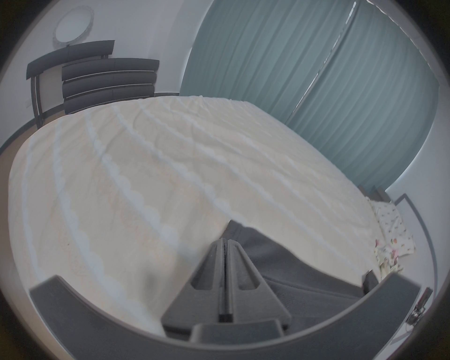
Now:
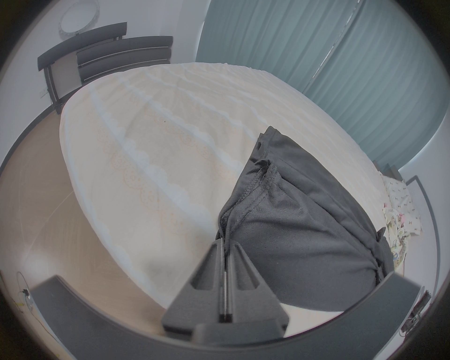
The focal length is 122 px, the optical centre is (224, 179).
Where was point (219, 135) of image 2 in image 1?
[134, 278]
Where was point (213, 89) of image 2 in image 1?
[160, 149]
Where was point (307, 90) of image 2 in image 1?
[291, 120]
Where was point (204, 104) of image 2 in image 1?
[127, 196]
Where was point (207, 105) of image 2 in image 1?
[131, 197]
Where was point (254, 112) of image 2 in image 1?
[211, 194]
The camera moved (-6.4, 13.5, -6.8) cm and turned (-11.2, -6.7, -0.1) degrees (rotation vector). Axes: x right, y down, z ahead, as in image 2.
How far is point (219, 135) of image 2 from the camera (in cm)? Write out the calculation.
In image 1: (134, 278)
Lens distortion: too large to triangulate
Depth by eye ≈ 16.8 cm
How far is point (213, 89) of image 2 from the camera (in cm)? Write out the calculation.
In image 1: (160, 149)
Lens distortion: too large to triangulate
Depth by eye ≈ 26.5 cm
